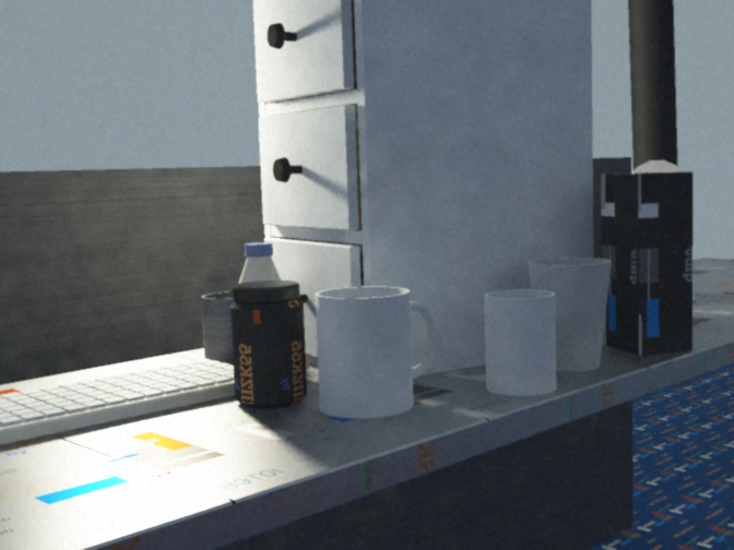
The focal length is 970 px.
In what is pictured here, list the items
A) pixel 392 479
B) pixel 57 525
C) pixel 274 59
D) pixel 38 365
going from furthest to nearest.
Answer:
1. pixel 38 365
2. pixel 274 59
3. pixel 392 479
4. pixel 57 525

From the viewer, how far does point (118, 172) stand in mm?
1353

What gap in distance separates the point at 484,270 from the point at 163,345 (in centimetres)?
56.4

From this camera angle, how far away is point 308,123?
3.429 ft

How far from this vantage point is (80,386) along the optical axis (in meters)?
0.954

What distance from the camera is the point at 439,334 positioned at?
1.037 metres

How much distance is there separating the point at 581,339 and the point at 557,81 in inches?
11.90

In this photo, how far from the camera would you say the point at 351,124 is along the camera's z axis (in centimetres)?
98.4

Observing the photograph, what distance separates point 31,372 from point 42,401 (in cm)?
40.3

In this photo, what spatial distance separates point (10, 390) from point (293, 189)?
369 millimetres

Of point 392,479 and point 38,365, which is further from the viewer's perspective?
point 38,365

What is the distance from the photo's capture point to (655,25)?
56.47 inches

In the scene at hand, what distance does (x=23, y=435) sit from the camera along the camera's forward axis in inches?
32.46

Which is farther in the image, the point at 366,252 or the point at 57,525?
the point at 366,252

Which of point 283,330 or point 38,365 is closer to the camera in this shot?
point 283,330

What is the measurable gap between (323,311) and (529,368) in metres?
0.207

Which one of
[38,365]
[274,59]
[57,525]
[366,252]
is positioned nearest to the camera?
[57,525]

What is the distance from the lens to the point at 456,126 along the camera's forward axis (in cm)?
102.8

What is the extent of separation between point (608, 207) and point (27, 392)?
26.28 inches

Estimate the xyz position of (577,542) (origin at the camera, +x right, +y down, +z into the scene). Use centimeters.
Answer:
(48.1, 61.4, 220.6)

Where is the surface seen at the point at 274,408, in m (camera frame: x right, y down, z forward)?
(-0.086, 0.125, 0.907)

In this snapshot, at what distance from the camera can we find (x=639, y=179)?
3.504 feet

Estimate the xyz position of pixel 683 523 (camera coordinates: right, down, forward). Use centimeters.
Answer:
(78.2, 61.4, 237.5)
